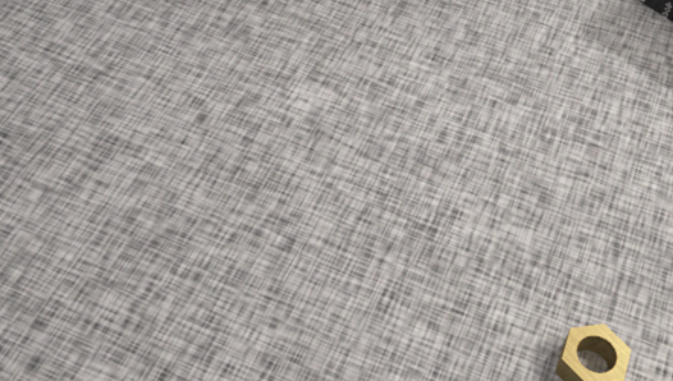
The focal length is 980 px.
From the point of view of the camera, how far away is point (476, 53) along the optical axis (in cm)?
63.7

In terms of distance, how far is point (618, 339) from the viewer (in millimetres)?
502

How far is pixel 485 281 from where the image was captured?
538 mm

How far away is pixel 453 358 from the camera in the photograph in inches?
20.12

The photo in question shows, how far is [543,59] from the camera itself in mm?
637

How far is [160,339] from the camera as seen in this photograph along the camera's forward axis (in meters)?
0.512

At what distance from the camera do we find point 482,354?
0.513m
